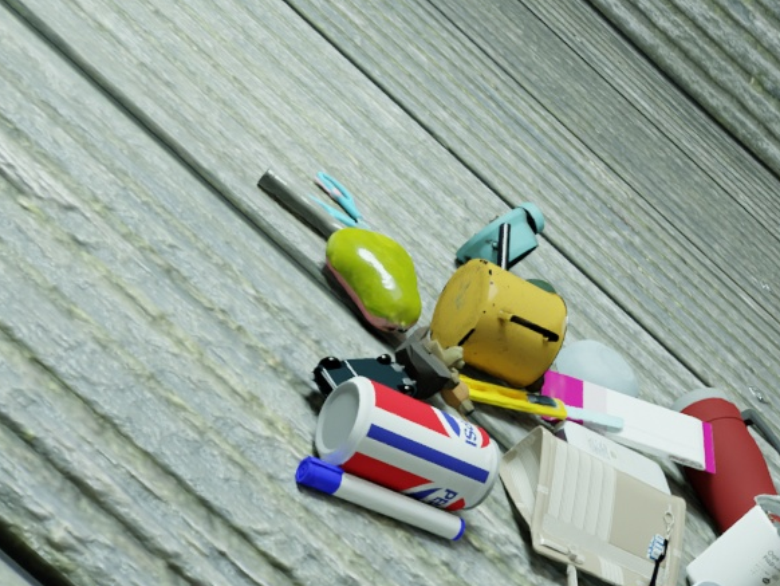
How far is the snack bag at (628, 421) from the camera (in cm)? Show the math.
Opposite edges: (541, 391), (714, 449)
Physical span parallel to the image plane ≈ 18.7 cm
Span in the image = sqrt((714 - 541)^2 + (449 - 391)^2) = 182 px
Focal length ≈ 1230 px
Depth = focal length * physical span / span in the image = 1230 * 18.7 / 182 = 126.4 cm
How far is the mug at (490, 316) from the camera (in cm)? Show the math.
Opposite edges: (439, 295), (558, 351)
Physical span parallel to the image plane ≈ 12.5 cm
Span in the image = sqrt((558 - 439)^2 + (351 - 295)^2) = 132 px
Depth = focal length * physical span / span in the image = 1230 * 12.5 / 132 = 116.5 cm
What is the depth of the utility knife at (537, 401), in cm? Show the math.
Opposite edges: (456, 387), (624, 425)
Physical span parallel to the image plane ≈ 16.5 cm
Span in the image = sqrt((624 - 456)^2 + (425 - 387)^2) = 172 px
Depth = focal length * physical span / span in the image = 1230 * 16.5 / 172 = 118.0 cm
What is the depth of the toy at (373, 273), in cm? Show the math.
Opposite edges: (340, 228), (414, 325)
Physical span parallel to the image plane ≈ 11.1 cm
Span in the image = sqrt((414 - 340)^2 + (325 - 228)^2) = 122 px
Depth = focal length * physical span / span in the image = 1230 * 11.1 / 122 = 111.9 cm
